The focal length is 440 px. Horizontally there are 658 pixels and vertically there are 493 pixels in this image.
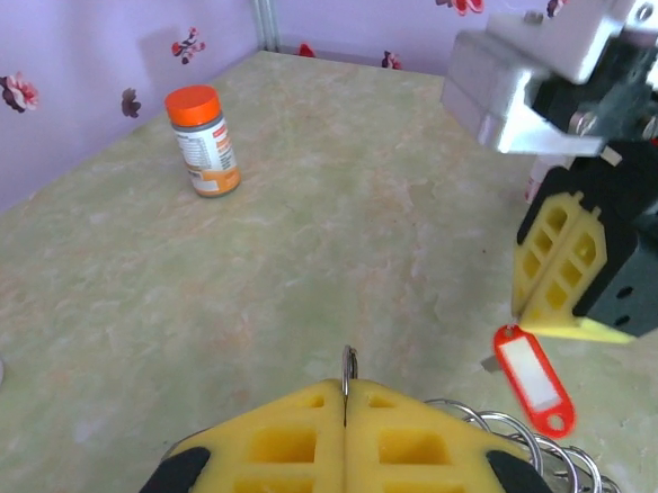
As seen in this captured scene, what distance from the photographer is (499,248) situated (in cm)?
40.0

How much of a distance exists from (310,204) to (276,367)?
19.4 cm

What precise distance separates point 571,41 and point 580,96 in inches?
0.52

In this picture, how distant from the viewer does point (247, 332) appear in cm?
35.9

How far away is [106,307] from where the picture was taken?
39.2cm

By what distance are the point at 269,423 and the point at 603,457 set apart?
0.922ft

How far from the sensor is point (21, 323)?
15.26 inches

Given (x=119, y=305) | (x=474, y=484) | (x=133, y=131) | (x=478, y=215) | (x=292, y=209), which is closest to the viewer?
(x=474, y=484)

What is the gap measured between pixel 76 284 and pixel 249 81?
43.9 centimetres

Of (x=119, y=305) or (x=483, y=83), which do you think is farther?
(x=119, y=305)

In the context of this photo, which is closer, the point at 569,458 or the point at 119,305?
the point at 569,458

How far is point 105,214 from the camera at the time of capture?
490 millimetres

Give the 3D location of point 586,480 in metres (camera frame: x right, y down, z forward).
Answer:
(0.145, 0.132, 0.246)

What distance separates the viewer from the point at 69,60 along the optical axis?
1.809 feet

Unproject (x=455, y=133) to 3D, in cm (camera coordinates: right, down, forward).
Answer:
(15.9, -14.2, 54.8)

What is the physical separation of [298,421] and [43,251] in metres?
0.477

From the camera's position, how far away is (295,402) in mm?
80

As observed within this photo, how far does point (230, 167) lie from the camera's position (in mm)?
481

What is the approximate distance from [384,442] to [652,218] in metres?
0.121

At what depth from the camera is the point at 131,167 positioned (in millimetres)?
557

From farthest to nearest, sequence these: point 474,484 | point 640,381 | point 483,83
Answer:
point 640,381 > point 483,83 > point 474,484

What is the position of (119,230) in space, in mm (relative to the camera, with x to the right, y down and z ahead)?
(-219, -17, 468)

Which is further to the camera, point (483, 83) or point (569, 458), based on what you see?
point (569, 458)
